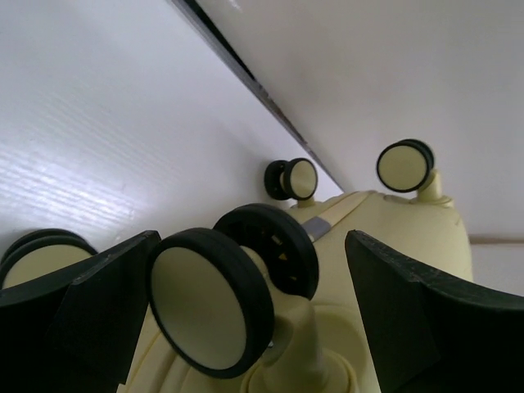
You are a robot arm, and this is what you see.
> Is there more horizontal room between the cream-and-black caster wheel at column 41, row 253 and the left edge of the photo than between it and the right edge?
No
> From the camera's view, to catch the twin black caster wheel at column 281, row 187 before it topples sideways into the cream-and-black caster wheel at column 41, row 253, put the support on its left or right side?
Left
> A robot ignoring depth compares the image sizes of the cream-and-black caster wheel at column 41, row 253 and the twin black caster wheel at column 281, row 187. Would it overestimate or underestimate the true size of the twin black caster wheel at column 281, row 187 relative to the cream-and-black caster wheel at column 41, row 253?
Underestimate
> Which of the twin black caster wheel at column 281, row 187 or the cream-and-black caster wheel at column 41, row 253 sits with a smaller gap to the image's upper border?
The twin black caster wheel
